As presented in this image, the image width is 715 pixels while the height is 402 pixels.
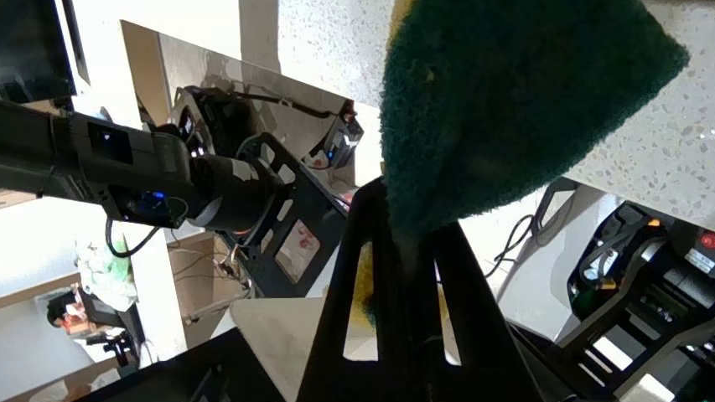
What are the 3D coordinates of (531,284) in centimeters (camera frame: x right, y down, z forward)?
(36.8, 17.6, 114.1)

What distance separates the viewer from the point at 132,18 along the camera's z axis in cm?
88.9

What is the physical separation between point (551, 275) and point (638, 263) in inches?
7.13

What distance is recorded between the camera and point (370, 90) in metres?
0.437

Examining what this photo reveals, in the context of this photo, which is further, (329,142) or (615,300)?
(329,142)

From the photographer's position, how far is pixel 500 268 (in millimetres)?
1200

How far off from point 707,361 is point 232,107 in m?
1.957

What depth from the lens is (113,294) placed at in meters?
1.567

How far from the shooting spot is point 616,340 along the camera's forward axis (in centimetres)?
92.1

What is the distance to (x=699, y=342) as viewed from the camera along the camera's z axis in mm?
896

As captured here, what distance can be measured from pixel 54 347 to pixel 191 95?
298.4 cm

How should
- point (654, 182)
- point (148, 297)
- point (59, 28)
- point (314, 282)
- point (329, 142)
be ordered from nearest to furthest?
point (654, 182)
point (314, 282)
point (59, 28)
point (148, 297)
point (329, 142)

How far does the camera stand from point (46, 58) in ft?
4.042

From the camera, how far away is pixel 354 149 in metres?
1.943

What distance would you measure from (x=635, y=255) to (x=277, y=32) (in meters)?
0.763

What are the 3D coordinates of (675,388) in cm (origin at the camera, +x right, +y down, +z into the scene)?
(59.5, 35.1, 100.1)

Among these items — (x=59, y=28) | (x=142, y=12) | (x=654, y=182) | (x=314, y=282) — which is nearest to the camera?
(x=654, y=182)

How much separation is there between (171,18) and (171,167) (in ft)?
1.061

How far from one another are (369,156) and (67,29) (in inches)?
39.42

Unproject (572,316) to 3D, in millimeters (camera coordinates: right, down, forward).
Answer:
(431, 233, 1084)

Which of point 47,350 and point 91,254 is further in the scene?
point 47,350

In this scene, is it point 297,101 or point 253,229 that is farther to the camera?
point 297,101

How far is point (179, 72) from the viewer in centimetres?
304.9
